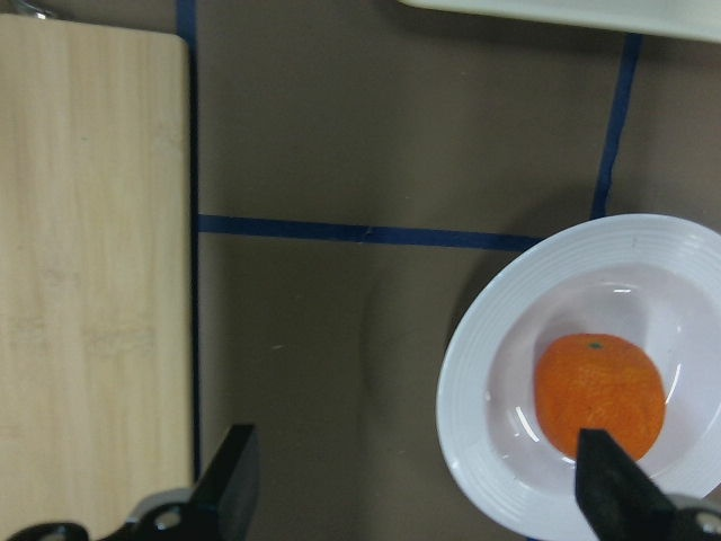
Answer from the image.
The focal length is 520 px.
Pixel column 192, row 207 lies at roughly 297 millimetres from the camera.
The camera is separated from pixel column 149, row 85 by 273 millimetres.
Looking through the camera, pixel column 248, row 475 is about 137 millimetres away.
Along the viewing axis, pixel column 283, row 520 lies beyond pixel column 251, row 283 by 51 millimetres.
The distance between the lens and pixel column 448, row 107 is 299 millimetres.
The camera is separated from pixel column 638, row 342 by 353 millimetres.
